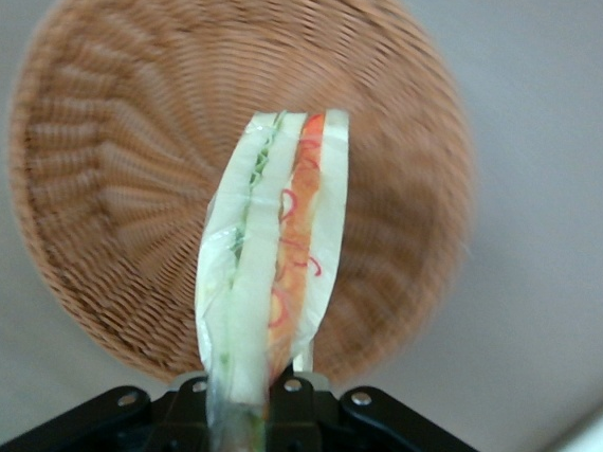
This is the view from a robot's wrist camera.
1. whats closer to the camera the sandwich at pixel (270, 269) or the woven basket at pixel (107, 173)
The sandwich.
2. whats closer to the camera pixel (590, 10) or pixel (32, 310)
Pixel (590, 10).
3. whats closer to the camera pixel (407, 48) or pixel (350, 74)
Pixel (407, 48).
4. whats closer to the camera pixel (70, 47) or pixel (168, 359)
Pixel (70, 47).
5. is the camera less than 40cm away from pixel (183, 113)
Yes.
